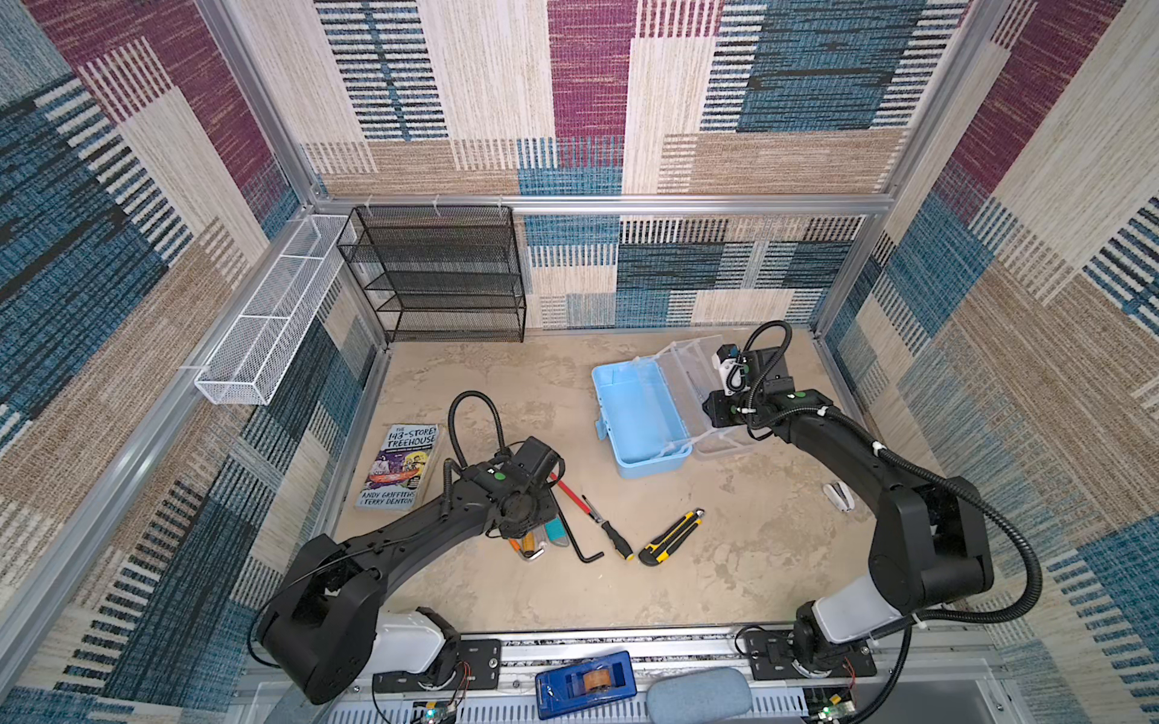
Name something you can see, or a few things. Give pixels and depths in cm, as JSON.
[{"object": "blue plastic tool box", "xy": [641, 419], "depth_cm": 104.8}, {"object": "black handled screwdriver", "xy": [622, 546], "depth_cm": 85.2}, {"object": "black wire mesh shelf", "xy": [463, 284], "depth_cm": 116.2}, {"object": "colourful paperback book", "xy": [397, 478], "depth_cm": 94.1}, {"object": "yellow black utility knife", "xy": [658, 549], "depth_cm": 85.7}, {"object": "teal utility knife", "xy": [556, 533], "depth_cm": 88.6}]
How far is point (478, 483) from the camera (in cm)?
59.9
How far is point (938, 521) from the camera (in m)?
0.503
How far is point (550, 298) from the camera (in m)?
1.198
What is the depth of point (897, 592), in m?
0.472
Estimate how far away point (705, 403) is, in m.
0.895
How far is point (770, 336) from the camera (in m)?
1.242
